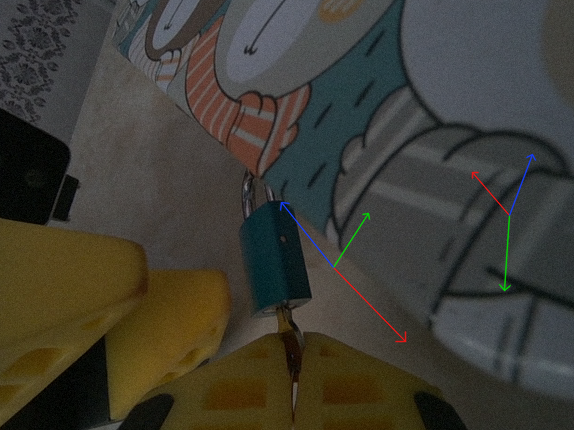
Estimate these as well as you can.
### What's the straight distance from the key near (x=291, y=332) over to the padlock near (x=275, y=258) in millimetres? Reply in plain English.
The actual distance between the key near (x=291, y=332) and the padlock near (x=275, y=258) is close to 18 millimeters.

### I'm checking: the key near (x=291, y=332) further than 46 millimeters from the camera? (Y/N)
Y

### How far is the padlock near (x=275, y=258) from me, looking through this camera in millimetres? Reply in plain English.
The camera depth at the padlock near (x=275, y=258) is 88 millimeters.

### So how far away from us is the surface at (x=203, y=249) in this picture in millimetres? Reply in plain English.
The surface at (x=203, y=249) is at a depth of 199 millimeters.

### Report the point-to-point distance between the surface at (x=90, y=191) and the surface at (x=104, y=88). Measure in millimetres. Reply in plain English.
Going straight from the surface at (x=90, y=191) to the surface at (x=104, y=88) covers 157 millimeters.

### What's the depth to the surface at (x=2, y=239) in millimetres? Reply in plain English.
The surface at (x=2, y=239) is at a depth of 79 millimeters.

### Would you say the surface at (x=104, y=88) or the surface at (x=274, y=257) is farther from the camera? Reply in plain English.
Measured from the camera, the farther of the surface at (x=104, y=88) and the surface at (x=274, y=257) is the surface at (x=104, y=88).

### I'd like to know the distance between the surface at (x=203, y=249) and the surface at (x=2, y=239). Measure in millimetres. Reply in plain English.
The segment joining the surface at (x=203, y=249) and the surface at (x=2, y=239) has a length of 122 millimeters.

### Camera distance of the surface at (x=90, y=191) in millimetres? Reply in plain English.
The photo places the surface at (x=90, y=191) at a depth of 376 millimeters.

